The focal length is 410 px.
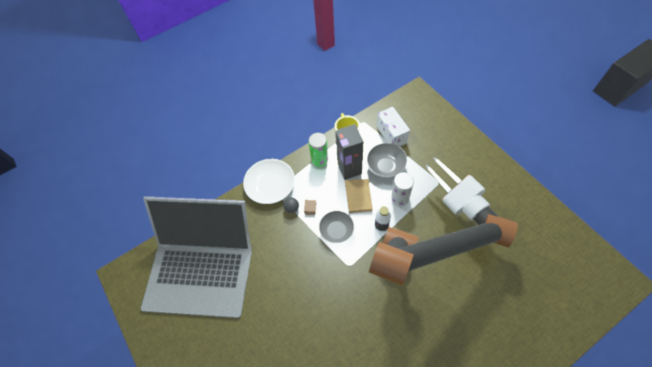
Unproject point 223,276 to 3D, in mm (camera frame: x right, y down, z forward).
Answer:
(-333, 299, 1324)

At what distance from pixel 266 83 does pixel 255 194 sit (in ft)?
4.536

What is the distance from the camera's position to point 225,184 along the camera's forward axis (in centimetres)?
230.3

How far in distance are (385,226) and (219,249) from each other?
0.556m

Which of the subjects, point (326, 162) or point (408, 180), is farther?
point (326, 162)

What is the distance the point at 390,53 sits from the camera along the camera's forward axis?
2731 millimetres

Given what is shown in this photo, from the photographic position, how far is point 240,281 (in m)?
1.314

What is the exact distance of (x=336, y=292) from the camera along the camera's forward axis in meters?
1.293

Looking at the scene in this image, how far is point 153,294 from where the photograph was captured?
1308 mm

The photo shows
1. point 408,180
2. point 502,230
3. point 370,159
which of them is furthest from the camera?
point 370,159

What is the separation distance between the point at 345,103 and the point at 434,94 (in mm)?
944

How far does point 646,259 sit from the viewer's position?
77.77 inches

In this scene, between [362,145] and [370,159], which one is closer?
[362,145]

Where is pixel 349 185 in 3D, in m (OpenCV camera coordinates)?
(0.083, 0.006, 1.454)

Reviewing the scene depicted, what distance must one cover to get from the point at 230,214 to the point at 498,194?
35.69 inches

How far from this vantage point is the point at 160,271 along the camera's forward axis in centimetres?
134.3

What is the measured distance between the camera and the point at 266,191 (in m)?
1.480

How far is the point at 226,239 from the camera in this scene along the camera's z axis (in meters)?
1.343

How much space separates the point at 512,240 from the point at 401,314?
0.394 m

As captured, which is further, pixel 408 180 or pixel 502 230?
pixel 408 180

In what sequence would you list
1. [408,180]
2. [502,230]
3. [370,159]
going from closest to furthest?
[502,230] < [408,180] < [370,159]

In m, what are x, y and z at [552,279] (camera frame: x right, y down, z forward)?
(0.698, 0.297, 1.278)

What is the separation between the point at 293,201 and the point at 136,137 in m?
1.558
